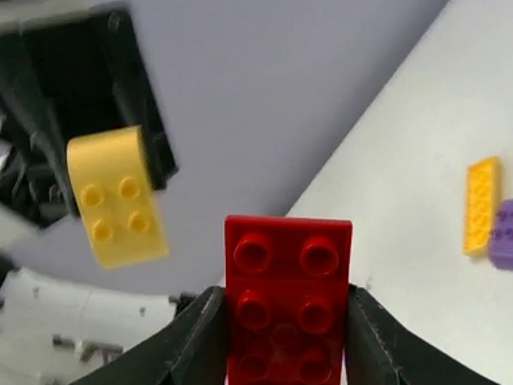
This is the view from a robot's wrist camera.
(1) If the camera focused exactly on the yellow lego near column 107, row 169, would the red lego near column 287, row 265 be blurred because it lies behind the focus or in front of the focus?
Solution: in front of the focus
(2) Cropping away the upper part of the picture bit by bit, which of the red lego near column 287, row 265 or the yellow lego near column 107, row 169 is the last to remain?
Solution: the red lego
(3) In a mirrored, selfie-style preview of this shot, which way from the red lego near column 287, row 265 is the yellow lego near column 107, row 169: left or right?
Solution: right
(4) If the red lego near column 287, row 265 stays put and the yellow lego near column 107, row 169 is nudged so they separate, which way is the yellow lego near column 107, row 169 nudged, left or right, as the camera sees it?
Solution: left
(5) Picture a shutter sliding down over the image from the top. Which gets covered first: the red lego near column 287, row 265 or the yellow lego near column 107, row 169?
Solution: the yellow lego
